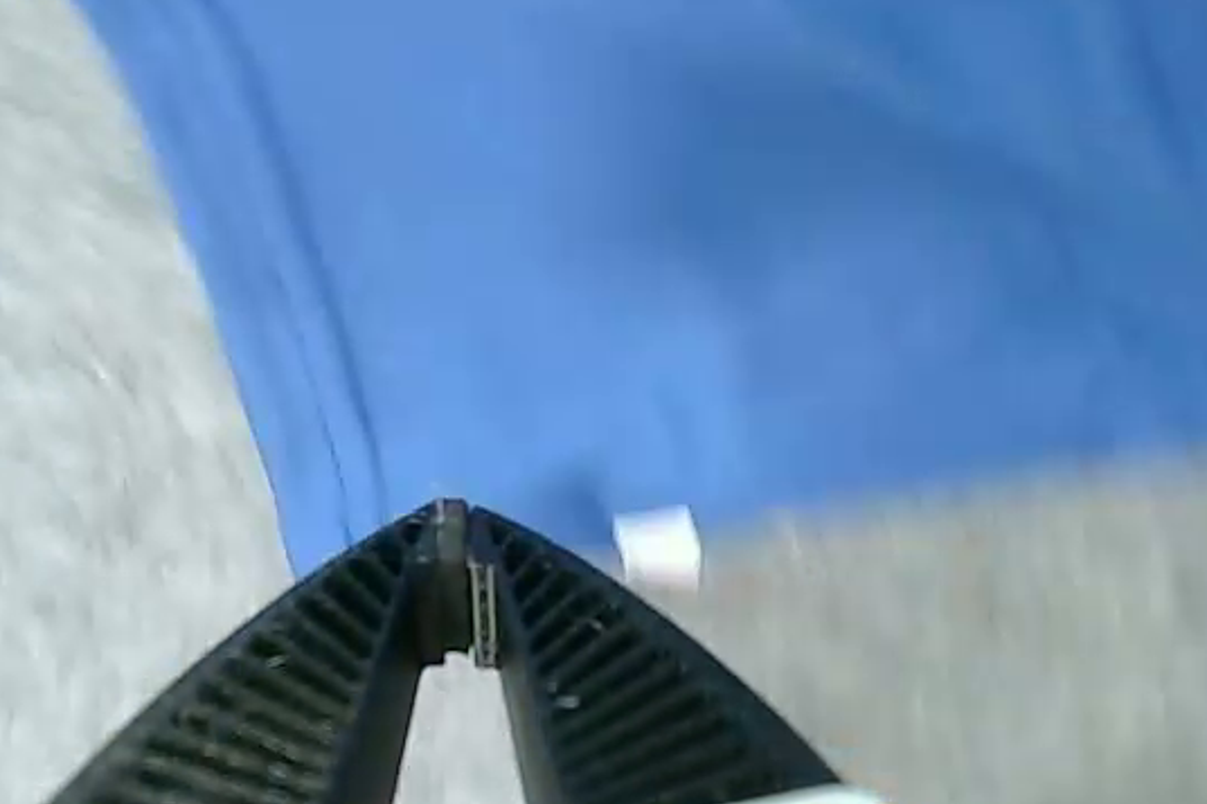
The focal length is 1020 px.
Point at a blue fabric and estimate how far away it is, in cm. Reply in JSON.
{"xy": [721, 172], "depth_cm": 16.7}
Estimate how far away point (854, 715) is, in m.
0.205
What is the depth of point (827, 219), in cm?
16.9
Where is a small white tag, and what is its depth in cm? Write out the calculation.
Location: (660, 548)
Edges: (622, 557), (698, 544)
Size in the image = √((698 - 622)² + (557 - 544)²) = 77 px
Actual size ≈ 1.4 cm
Depth = focal length × actual size / size in the image = 1020 × 1.4 / 77 = 18.5 cm
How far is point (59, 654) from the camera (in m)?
0.204
